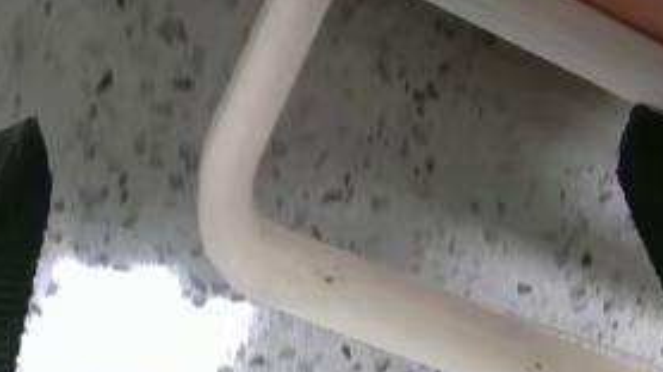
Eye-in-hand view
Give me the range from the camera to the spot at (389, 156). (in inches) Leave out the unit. 6.0
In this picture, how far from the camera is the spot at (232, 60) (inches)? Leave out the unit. 5.6
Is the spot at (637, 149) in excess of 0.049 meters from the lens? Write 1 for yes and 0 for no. 1
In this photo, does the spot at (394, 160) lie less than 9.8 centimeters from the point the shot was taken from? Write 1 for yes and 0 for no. 0
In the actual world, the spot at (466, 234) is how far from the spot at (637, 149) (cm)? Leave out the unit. 4.8
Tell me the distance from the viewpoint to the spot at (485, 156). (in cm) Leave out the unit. 15.5
